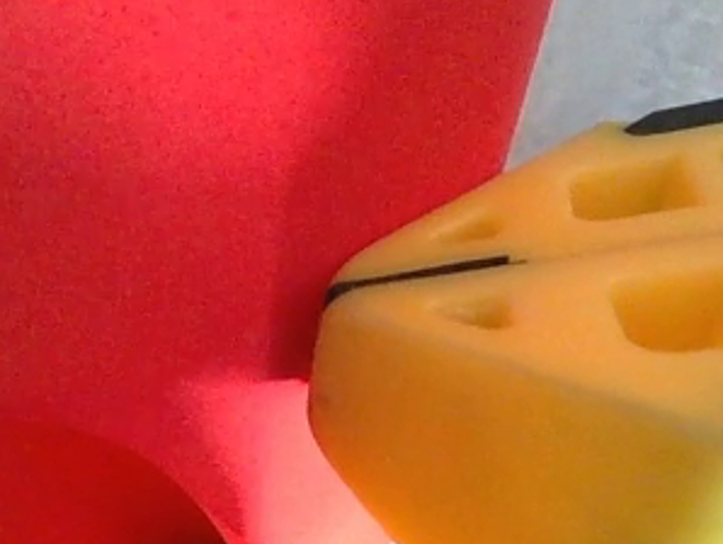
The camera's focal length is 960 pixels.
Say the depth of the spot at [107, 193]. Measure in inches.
About 2.6 inches.
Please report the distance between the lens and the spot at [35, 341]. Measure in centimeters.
The spot at [35, 341] sits about 6.5 centimeters away.
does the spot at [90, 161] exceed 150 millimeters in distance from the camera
No
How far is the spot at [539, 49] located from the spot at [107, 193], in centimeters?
Just about 5.7 centimeters.
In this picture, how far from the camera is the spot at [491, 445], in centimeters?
That's 7.1 centimeters.
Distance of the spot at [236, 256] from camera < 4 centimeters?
No
